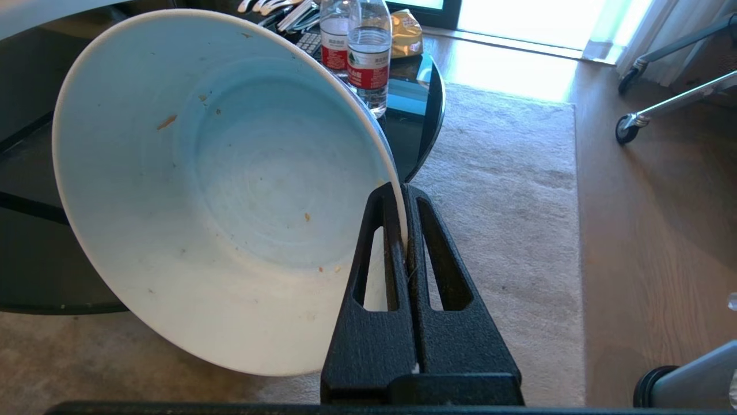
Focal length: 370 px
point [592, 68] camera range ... 64.7 inches
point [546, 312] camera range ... 34.5 inches
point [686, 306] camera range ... 35.3 inches
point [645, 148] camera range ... 50.5 inches
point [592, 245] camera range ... 39.7 inches
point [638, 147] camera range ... 50.7 inches
